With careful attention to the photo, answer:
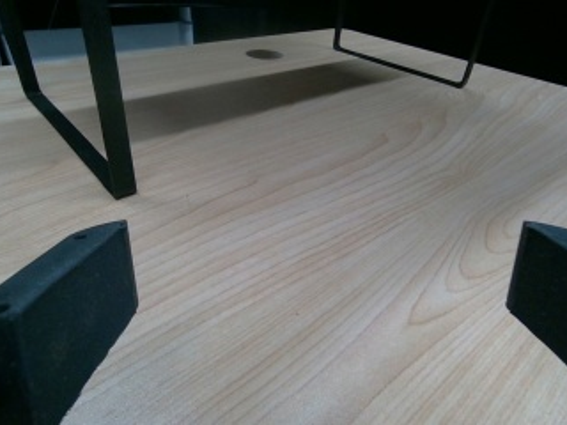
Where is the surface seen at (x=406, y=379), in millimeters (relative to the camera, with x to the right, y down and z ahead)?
(54, 73, 167)

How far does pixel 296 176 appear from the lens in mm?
305

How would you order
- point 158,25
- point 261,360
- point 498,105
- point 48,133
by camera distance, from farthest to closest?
point 158,25, point 498,105, point 48,133, point 261,360

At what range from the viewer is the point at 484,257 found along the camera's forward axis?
0.238m

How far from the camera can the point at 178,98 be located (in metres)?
0.429

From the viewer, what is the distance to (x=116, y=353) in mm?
168

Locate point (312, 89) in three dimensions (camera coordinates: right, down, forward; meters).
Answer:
(0.036, -0.154, 0.480)

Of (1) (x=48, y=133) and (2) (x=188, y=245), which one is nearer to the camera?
(2) (x=188, y=245)

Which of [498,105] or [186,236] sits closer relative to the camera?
[186,236]

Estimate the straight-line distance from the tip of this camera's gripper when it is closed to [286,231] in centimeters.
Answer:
13.3

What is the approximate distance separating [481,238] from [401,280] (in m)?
0.077

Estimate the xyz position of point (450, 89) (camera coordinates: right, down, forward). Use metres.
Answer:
(0.226, -0.166, 0.519)

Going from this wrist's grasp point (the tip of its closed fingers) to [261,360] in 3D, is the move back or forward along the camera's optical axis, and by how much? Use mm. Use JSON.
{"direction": "forward", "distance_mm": 57}

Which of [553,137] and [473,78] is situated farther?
[473,78]

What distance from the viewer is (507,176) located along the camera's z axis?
0.329 meters

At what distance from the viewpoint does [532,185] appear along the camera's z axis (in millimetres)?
320

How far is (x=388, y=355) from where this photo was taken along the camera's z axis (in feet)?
0.579

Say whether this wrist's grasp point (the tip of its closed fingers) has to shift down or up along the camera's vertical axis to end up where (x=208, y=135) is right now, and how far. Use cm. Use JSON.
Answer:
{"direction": "up", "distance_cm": 7.9}

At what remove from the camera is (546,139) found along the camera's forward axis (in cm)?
40.1

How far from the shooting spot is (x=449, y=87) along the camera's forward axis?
1.717ft

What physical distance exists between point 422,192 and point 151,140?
0.233 m

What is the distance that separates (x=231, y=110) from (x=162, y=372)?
30.3 cm

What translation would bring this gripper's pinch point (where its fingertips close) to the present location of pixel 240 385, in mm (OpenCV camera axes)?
(-27, 65, 47)

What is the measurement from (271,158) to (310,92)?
182mm

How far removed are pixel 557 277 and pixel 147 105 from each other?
1.326 ft

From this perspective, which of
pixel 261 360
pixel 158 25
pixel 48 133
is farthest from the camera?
pixel 158 25

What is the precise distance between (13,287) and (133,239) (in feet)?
0.578
